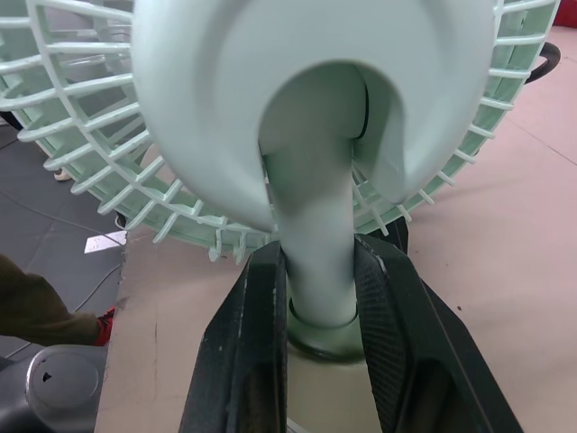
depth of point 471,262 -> 23.1 centimeters.
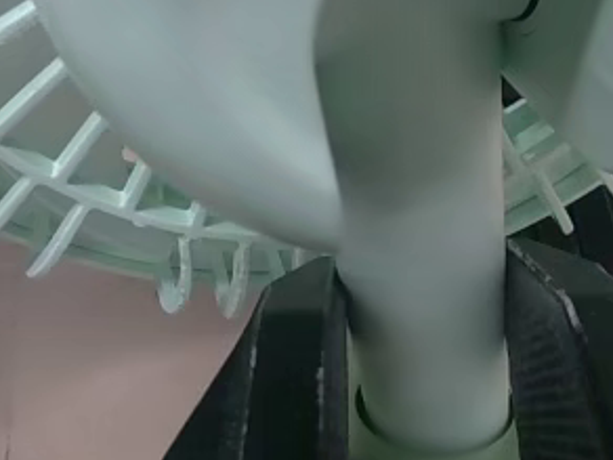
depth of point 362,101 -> 6.8 centimeters.
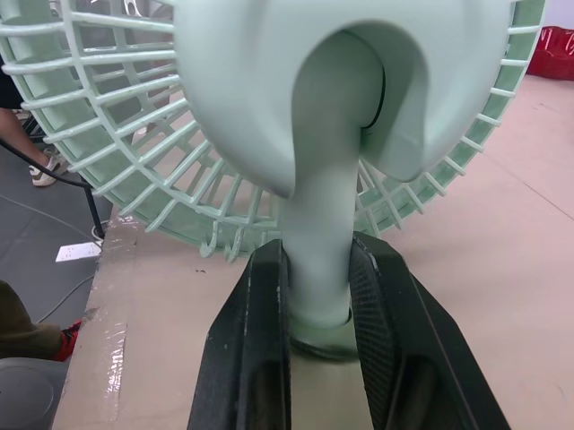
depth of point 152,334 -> 20.9 centimeters.
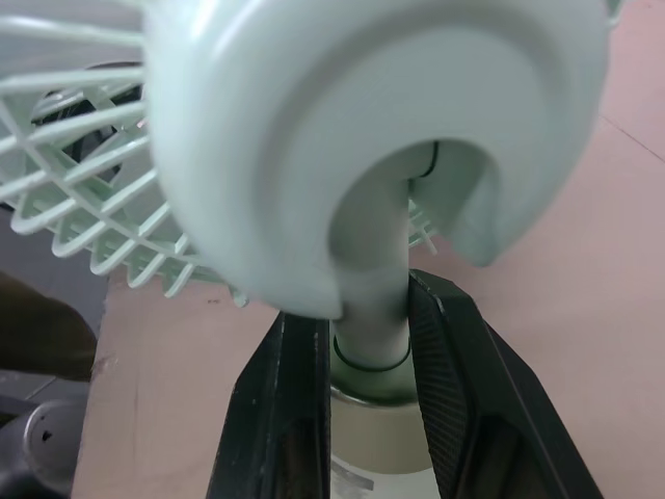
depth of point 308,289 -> 6.4 centimeters.
